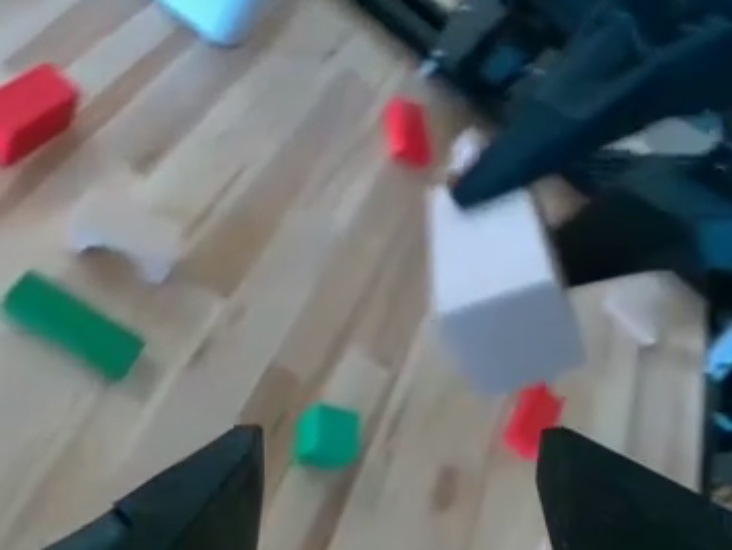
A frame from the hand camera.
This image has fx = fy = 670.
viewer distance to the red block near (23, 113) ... 38.8 cm
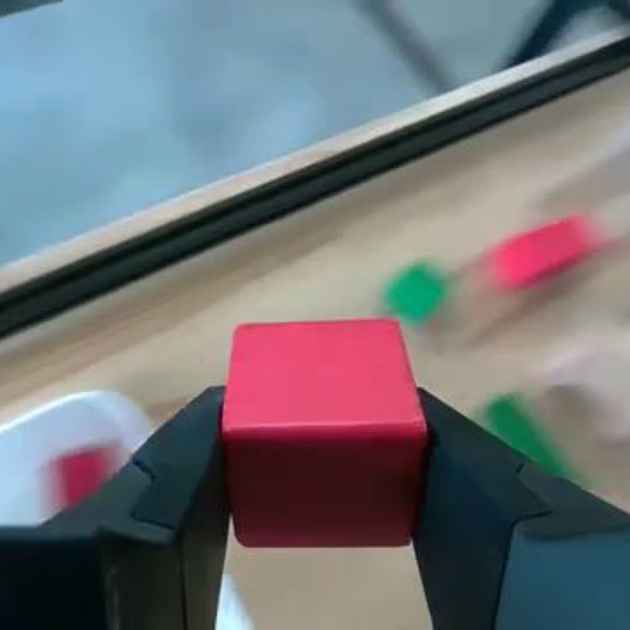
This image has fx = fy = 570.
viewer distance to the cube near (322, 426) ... 8.3 cm
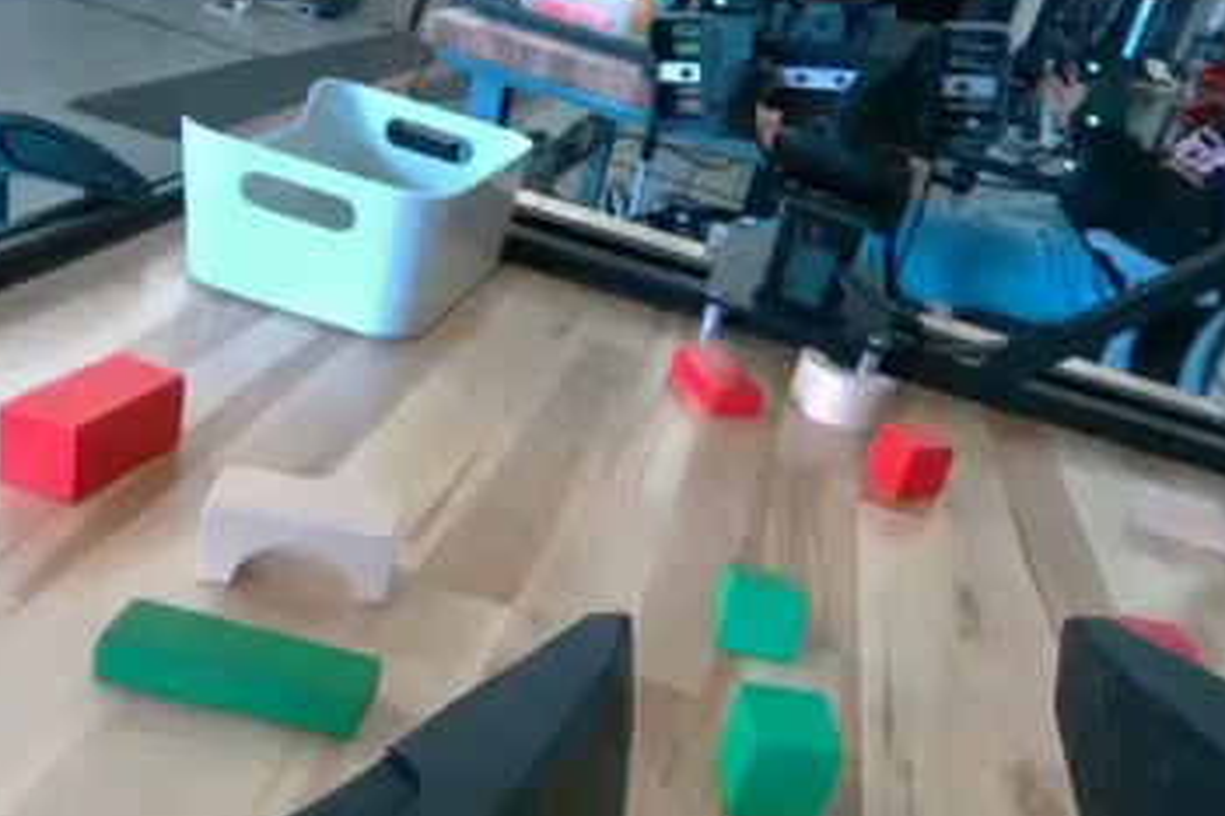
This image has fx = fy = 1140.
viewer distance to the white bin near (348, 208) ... 55.7 cm
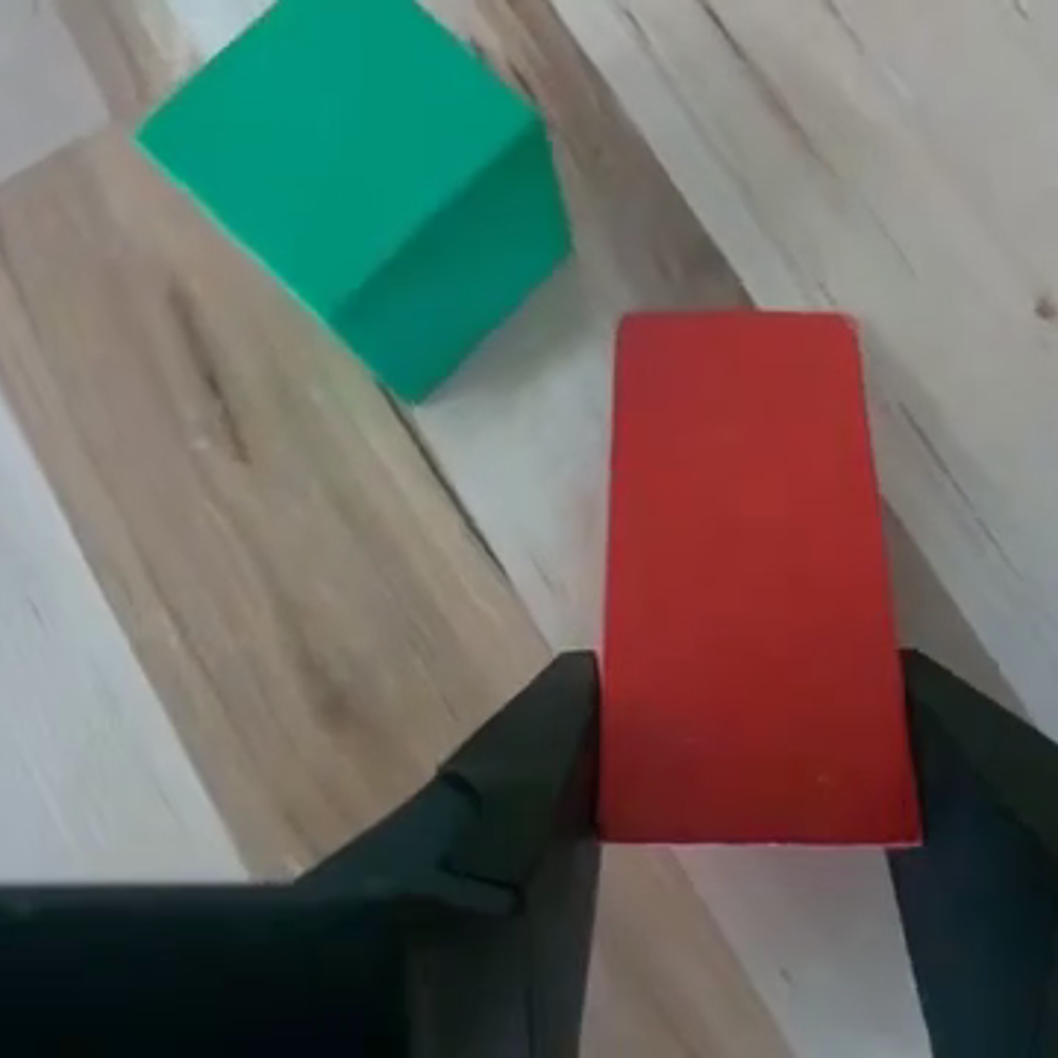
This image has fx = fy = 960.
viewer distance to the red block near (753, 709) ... 9.2 cm
